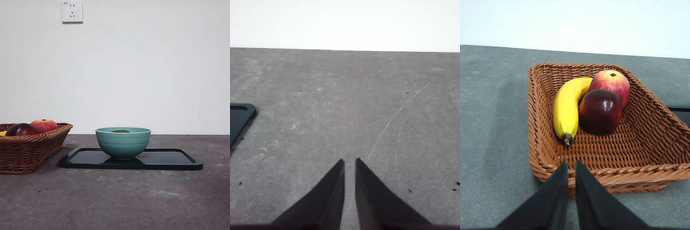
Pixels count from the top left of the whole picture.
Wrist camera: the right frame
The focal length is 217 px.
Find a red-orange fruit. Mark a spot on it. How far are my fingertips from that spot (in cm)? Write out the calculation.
Where the fingertips would meet: pixel (573, 167), depth ≈ 12.3 cm
Red-orange fruit: pixel (611, 84), depth ≈ 34.2 cm
Forward = object depth − fingertip depth = 34.2 − 12.3 = 21.9 cm
Right of the fingertips ≈ 6.1 cm
Down from the fingertips ≈ -7.8 cm
Straight-line distance = √(forward² + right² + down²) = √(21.9² + 6.1² + (-7.8)²) = 24.0 cm
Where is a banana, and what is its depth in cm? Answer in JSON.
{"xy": [569, 106], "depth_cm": 31.8}
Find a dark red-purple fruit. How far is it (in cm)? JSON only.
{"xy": [600, 110], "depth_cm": 30.3}
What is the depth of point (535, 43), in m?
0.682
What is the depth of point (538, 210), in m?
0.075
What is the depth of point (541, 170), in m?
0.197
